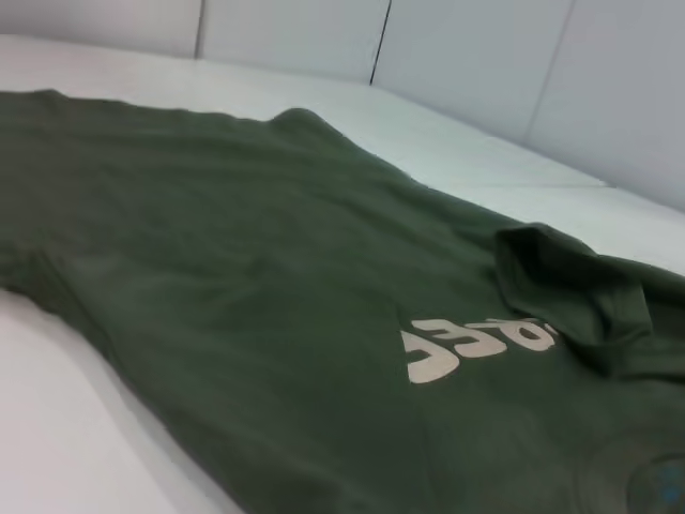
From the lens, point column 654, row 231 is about 30.3 in away.
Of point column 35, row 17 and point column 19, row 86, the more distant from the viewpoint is point column 35, row 17.
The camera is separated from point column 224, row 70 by 43.8 in.
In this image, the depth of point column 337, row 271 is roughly 17.2 in.
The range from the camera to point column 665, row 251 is 27.7 in.
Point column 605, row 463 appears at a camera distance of 12.0 in.
